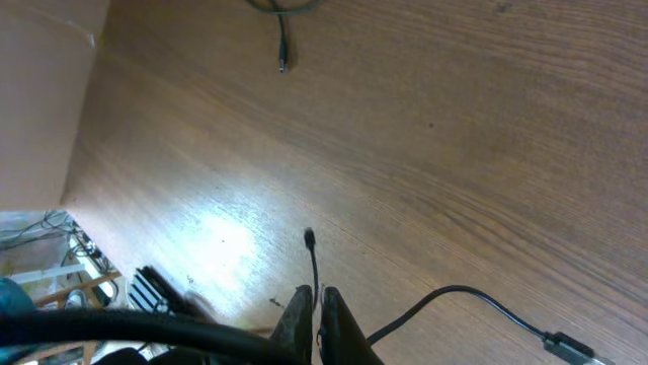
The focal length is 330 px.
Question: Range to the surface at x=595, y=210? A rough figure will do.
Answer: Roughly 0.28 m.

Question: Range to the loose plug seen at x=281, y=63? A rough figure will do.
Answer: Roughly 0.44 m.

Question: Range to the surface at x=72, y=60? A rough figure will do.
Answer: Roughly 0.67 m.

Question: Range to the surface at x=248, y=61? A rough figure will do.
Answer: Roughly 0.48 m.

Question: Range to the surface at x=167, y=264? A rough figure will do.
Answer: Roughly 0.56 m.

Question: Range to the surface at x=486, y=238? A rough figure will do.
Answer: Roughly 0.32 m.

